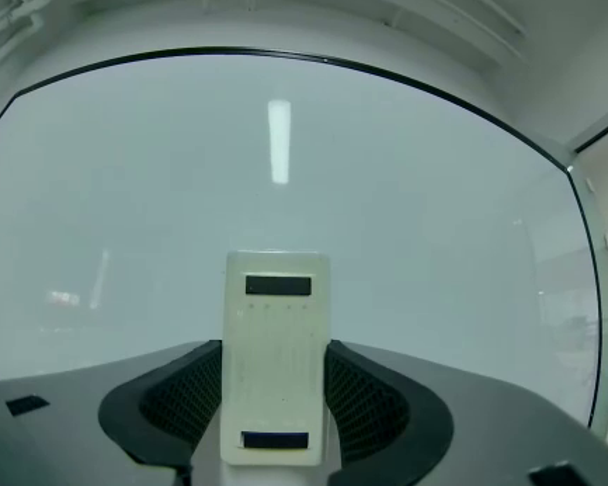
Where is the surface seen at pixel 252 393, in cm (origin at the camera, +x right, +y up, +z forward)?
(-2.2, -6.9, 8.3)

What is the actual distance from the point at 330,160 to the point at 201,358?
0.155 m

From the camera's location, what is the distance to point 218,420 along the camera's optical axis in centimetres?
7.9

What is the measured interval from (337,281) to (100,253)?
0.167 m

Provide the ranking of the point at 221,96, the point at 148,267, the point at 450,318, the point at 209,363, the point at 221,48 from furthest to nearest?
the point at 221,48
the point at 221,96
the point at 450,318
the point at 148,267
the point at 209,363

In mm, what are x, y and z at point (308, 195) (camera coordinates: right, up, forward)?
(3, 33, 148)

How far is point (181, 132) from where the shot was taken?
0.493 feet

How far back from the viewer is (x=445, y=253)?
15.2 centimetres

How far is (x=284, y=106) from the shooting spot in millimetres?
174

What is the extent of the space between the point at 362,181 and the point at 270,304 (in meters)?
0.116

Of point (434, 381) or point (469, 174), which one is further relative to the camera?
point (469, 174)

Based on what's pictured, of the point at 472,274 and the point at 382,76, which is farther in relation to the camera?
the point at 382,76

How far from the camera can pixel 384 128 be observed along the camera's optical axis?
0.601ft

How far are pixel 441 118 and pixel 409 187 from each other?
133 mm

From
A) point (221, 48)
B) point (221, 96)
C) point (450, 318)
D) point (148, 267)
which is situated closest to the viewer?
point (148, 267)

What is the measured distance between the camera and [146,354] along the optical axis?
10.2cm

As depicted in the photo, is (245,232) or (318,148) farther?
(318,148)

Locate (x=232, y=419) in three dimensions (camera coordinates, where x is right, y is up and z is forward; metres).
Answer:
(-0.031, -0.082, 0.078)

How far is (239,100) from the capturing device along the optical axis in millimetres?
170

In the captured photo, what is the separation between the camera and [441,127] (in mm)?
202

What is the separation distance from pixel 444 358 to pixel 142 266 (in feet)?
0.698

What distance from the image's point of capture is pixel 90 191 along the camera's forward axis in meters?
0.122

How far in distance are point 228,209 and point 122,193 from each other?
0.090 meters
